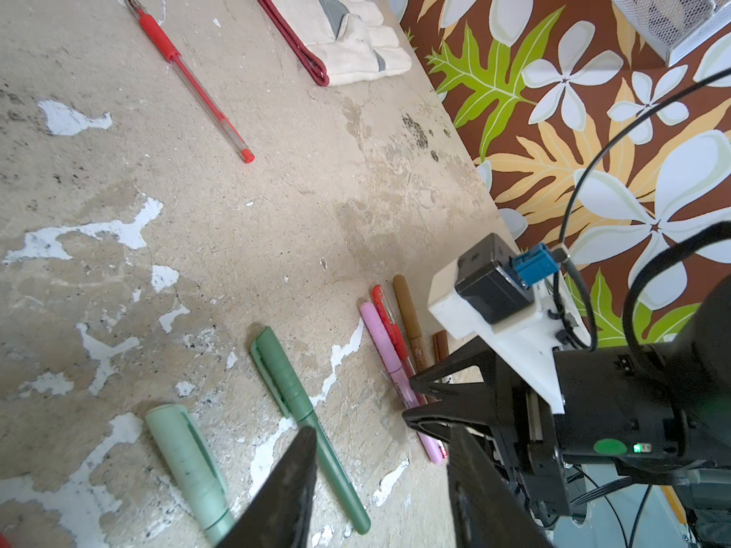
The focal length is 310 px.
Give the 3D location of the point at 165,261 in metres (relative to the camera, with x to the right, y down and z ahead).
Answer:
(-0.116, -0.007, 0.187)

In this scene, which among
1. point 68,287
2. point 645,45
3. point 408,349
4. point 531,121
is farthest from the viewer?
point 531,121

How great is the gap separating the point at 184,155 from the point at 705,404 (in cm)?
30.5

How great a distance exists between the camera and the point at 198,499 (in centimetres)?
14.9

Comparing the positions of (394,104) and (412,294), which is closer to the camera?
(412,294)

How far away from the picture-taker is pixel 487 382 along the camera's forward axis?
21.1 cm

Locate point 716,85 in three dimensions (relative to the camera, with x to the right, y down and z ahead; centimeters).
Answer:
(48.2, -24.2, 39.0)

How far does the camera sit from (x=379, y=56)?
42.9 cm

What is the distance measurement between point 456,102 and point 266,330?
2.043 ft

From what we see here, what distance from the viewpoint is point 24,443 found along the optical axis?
133 mm

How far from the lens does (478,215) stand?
493 mm

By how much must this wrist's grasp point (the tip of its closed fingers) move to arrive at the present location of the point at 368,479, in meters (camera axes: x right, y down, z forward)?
(-0.002, 0.084, 0.122)

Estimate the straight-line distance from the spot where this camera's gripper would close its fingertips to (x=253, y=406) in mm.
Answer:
120

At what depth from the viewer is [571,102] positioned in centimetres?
50.1

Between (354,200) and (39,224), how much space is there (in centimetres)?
21.8

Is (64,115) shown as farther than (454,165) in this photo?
No

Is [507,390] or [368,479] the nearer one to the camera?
[507,390]

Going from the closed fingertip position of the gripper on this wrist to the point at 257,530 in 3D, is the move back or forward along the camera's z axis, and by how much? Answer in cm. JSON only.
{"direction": "back", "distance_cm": 3.4}

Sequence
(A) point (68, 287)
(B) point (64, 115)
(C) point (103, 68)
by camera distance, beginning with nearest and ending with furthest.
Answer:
1. (A) point (68, 287)
2. (B) point (64, 115)
3. (C) point (103, 68)

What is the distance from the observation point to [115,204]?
18.2cm

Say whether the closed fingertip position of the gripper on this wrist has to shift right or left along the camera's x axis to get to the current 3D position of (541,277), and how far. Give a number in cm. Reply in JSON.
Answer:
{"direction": "right", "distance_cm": 8.0}

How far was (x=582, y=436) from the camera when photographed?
0.163m

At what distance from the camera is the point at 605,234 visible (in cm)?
52.1

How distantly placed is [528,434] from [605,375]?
53 millimetres

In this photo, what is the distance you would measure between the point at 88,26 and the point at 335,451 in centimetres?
30.5

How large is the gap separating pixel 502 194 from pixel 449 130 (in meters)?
0.176

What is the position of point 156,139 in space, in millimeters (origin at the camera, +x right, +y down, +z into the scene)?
(-136, -82, 209)
